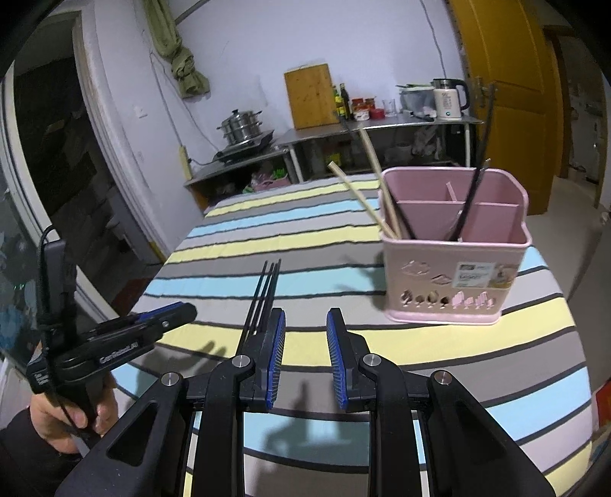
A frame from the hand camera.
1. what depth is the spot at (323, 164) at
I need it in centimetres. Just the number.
150.6
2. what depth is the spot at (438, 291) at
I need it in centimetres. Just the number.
20.0
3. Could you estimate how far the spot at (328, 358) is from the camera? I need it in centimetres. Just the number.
23.4
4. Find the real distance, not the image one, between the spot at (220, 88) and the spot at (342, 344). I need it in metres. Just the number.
1.913
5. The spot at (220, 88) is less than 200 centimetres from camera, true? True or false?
True
